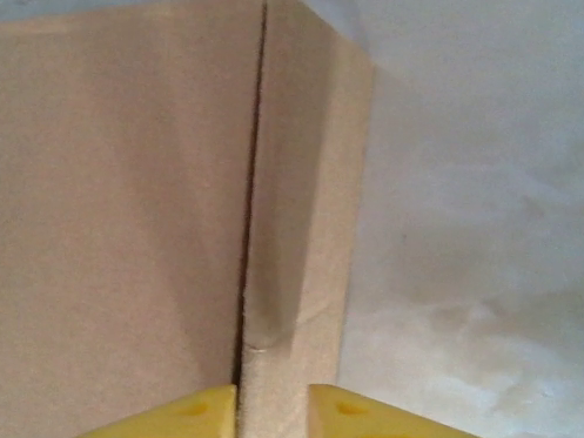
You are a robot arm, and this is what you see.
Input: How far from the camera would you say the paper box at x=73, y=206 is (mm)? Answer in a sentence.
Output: That's 111 mm.
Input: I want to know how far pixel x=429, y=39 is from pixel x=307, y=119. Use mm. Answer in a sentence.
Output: They're about 46 mm apart.
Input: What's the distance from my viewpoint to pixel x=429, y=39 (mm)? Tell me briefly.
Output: Close to 118 mm.
